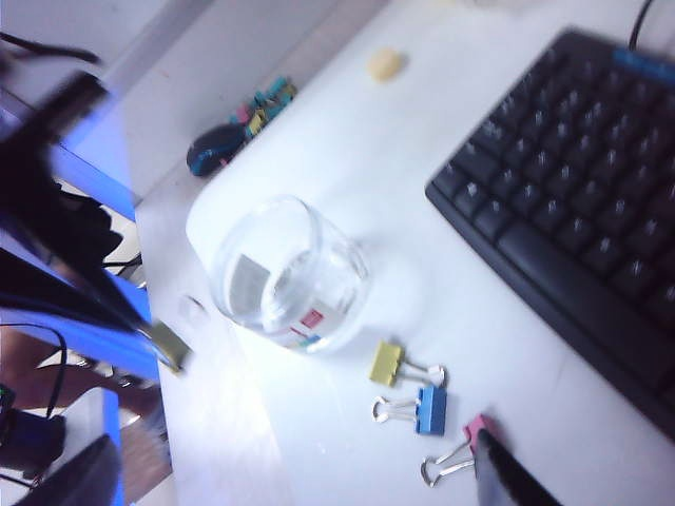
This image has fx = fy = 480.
Relative to the gripper, the clip at column 387, row 361 is on the right.
Measured along the approach axis, the fingertips are short of the clip at column 387, row 361 by 6.5 inches.
